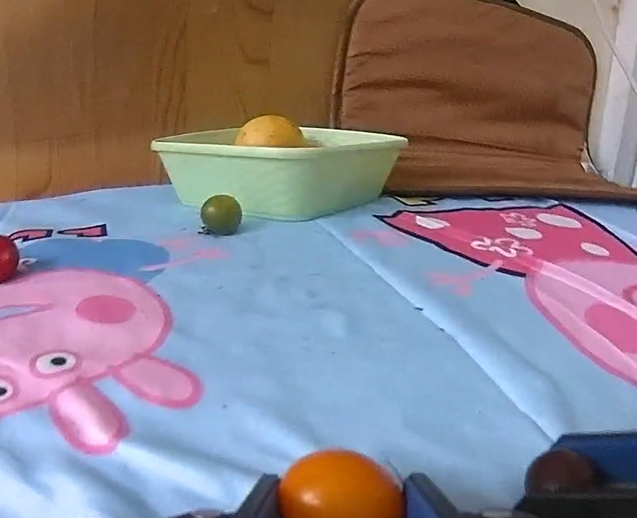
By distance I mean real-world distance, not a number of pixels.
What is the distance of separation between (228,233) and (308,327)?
0.446 feet

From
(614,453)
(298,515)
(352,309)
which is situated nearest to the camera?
(298,515)

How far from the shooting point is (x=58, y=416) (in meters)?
0.187

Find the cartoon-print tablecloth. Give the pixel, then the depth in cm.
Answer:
[309,325], 25.9 cm

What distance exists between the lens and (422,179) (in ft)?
1.709

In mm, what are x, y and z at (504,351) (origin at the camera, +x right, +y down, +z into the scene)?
(86, 41, 246)

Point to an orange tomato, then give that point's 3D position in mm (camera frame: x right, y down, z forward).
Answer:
(340,503), at (5, 60, 129)

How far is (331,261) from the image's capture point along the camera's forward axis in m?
0.334

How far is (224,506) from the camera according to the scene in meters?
0.155

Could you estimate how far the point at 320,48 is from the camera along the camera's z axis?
1.905 feet

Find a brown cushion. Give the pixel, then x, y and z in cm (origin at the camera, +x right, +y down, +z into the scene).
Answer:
(466, 85), at (17.1, -21.2, 63.1)

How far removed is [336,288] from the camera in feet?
0.978

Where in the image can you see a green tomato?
(220, 214)

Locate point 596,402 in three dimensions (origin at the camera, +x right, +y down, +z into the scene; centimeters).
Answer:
(12.0, 5.9, 21.5)

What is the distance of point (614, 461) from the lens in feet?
0.508

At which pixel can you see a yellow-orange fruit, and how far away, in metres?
(269, 132), 0.494 metres

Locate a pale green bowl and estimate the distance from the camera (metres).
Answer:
(279, 175), 0.382 metres

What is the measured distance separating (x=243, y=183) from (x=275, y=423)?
0.788ft

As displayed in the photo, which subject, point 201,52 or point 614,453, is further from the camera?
point 201,52

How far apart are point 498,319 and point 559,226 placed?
0.687 feet

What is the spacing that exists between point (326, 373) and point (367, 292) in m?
0.080

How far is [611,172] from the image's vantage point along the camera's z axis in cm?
74.4

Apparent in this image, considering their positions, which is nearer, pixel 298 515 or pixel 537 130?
pixel 298 515
